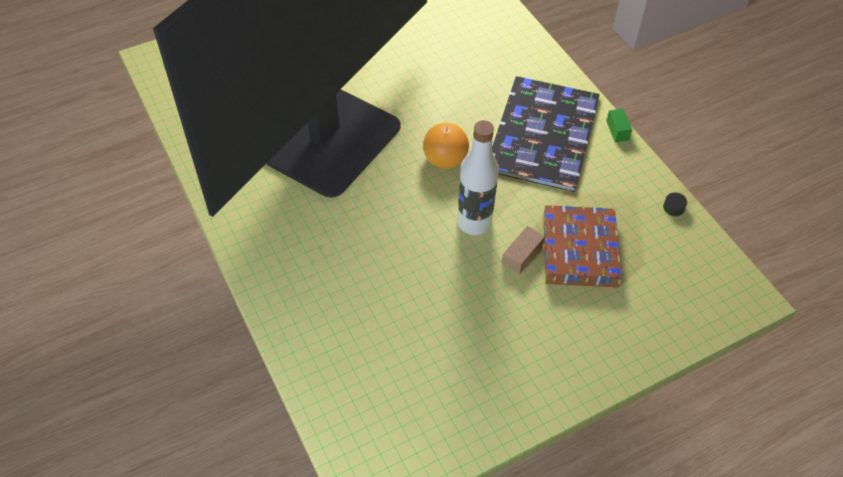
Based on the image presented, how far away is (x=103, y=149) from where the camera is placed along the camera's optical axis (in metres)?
2.71

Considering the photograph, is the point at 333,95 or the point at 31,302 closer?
the point at 333,95

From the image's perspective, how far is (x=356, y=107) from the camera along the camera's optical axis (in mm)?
1653

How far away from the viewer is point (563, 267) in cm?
142.6

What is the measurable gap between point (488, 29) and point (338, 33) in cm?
45.4

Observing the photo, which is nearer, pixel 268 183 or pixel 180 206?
pixel 268 183

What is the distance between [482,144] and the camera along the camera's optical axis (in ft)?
4.39

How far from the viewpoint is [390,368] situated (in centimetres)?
135.3

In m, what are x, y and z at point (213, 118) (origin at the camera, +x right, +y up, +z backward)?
(-0.292, 0.168, -1.255)

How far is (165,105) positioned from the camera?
1.66 m

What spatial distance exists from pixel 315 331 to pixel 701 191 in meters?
1.63

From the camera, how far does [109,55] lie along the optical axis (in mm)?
2954

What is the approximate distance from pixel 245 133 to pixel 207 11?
246 millimetres

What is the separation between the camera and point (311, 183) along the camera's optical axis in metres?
1.55

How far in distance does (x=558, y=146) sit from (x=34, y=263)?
159.3 cm

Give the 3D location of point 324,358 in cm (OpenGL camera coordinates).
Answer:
(-14.8, -18.2, -136.1)

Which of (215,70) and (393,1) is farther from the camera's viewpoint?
(393,1)

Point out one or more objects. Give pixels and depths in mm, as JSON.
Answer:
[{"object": "box", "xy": [523, 249], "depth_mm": 1446}, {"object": "book", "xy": [545, 133], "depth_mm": 1618}]
